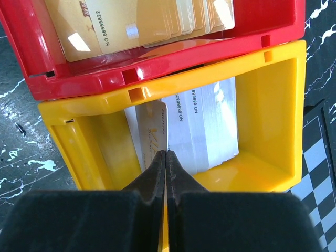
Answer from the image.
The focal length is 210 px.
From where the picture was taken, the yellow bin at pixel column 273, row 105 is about 16.6 centimeters away.
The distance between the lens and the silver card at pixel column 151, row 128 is 15.6 centimeters.
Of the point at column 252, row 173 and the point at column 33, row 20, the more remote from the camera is the point at column 252, row 173.
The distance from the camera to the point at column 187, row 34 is 16.9 centimeters.
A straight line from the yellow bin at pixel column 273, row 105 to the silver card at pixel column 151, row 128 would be 10.0 centimeters long.
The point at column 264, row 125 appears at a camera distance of 18.2 centimeters.
